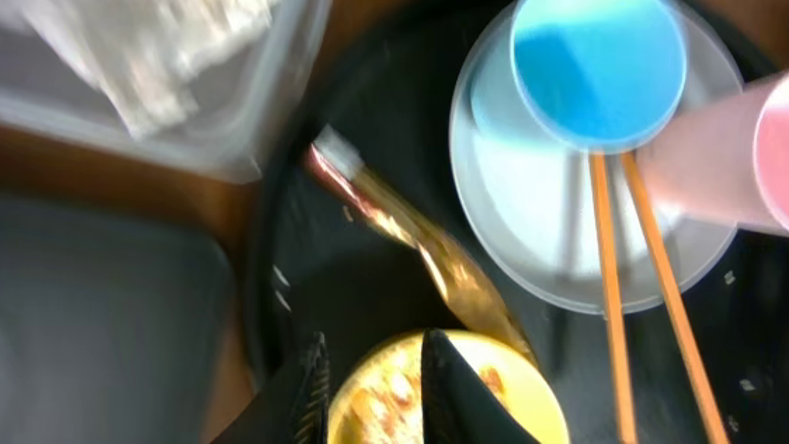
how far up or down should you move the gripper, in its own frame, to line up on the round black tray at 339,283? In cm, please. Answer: It's 8.5 centimeters down in the gripper's frame.
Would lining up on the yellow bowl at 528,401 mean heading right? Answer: Yes.
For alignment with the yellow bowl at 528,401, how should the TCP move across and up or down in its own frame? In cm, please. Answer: It's 7.6 centimeters right and 12.2 centimeters down in the gripper's frame.
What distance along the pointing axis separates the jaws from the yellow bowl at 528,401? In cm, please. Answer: Around 8.7 centimeters to go.
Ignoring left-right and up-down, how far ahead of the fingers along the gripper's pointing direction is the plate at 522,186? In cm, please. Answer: 17.3 centimeters forward.
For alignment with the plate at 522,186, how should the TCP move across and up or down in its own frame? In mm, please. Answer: To center the plate at 522,186 on the tool axis, the gripper moves 85 millimeters right and 43 millimeters down.
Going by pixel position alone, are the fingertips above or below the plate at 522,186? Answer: The fingertips appear below the plate at 522,186 in the image.
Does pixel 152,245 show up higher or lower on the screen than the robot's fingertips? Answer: Pixel 152,245 is higher in the shot.
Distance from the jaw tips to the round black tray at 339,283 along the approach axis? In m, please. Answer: Something like 0.135 meters.
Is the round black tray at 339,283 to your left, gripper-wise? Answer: Yes.
